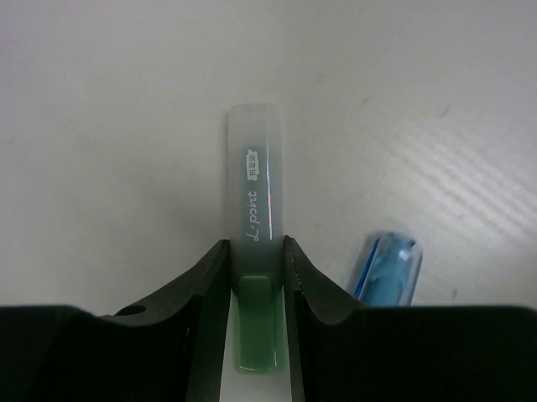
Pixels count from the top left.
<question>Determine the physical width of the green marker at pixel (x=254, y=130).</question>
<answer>To fit around the green marker at pixel (x=254, y=130), the fingers should spread 0.9 inches.</answer>
